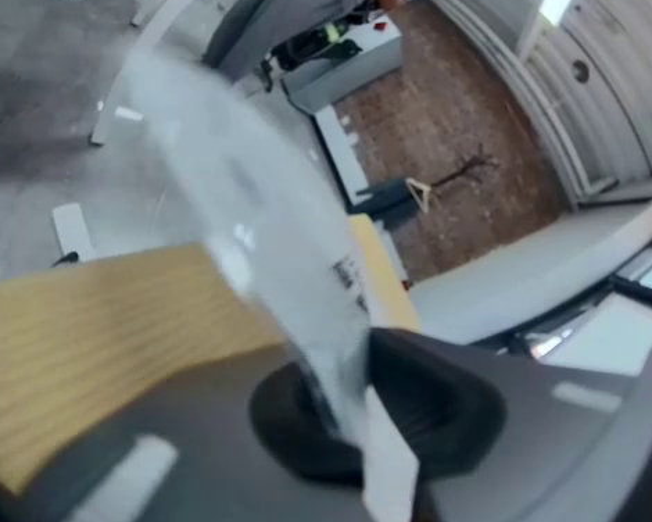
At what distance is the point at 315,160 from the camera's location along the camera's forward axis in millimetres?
2163

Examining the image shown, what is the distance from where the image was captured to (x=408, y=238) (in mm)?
2228

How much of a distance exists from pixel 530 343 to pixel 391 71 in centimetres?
313.5

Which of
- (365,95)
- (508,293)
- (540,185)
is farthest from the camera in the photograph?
(365,95)

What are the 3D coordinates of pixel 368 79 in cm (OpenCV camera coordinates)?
(43.8, -223.4, 195.7)

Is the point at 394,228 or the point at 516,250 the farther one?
the point at 394,228

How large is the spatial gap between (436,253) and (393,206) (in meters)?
0.74

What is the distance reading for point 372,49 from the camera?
4.792 feet

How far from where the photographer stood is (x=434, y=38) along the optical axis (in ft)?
4.90

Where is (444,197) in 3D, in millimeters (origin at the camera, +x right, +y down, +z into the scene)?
(1288, -670, 1961)

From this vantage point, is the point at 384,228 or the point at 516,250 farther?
the point at 384,228

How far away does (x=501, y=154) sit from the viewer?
1.57 m

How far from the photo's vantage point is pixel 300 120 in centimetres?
214.3

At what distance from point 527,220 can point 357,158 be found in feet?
7.00

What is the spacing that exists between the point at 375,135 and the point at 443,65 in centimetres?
128.7

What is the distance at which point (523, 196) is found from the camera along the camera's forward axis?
1.55 metres

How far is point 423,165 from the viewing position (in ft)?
6.53

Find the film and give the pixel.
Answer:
[262,215]
